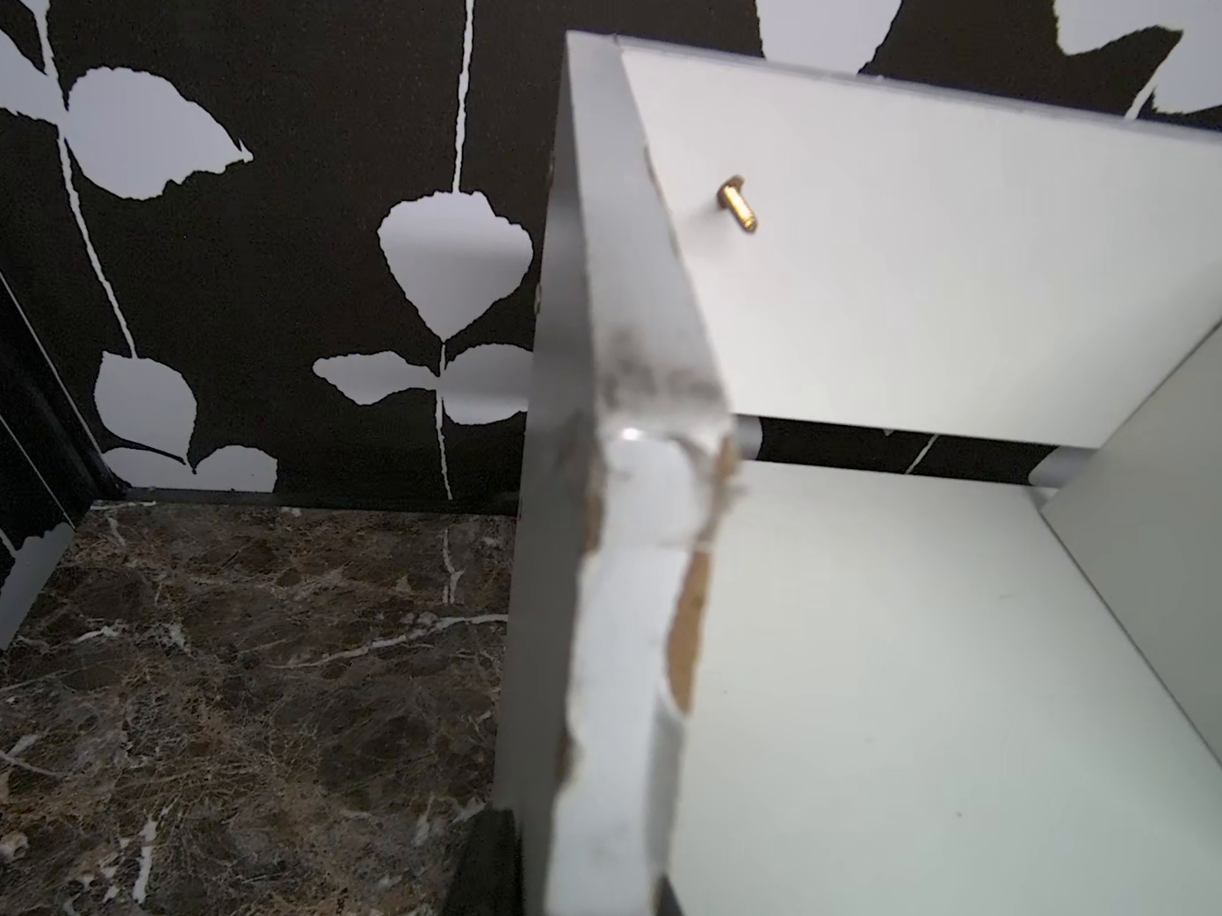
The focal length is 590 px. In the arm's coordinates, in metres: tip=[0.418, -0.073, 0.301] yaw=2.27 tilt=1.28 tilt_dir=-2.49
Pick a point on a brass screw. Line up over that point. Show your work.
Brass screw: at (732, 201)
Spot straight below the gripper: (563, 836)
Offset right in the picture ≈ 0.032 m
Offset up in the picture ≈ 0.110 m
Picture right, in the arm's axes = (cos(yaw), sin(yaw)) = (cos(2.27), sin(2.27)) = (-0.644, 0.765)
Picture up, in the arm's axes = (-sin(yaw), cos(yaw)) = (-0.765, -0.644)
Move = offset right · picture right + offset up · picture up = 0.032 · (-0.644, 0.765) + 0.110 · (-0.765, -0.644) = (-0.105, -0.046) m
New position = tip + move = (0.418, -0.073) + (-0.105, -0.046) = (0.313, -0.119) m
Length of the move = √((-0.105)² + (-0.046)²) = 0.115 m
Lined up to begin with (within 0.02 m)? 0.115 ≥ 0.02, so no
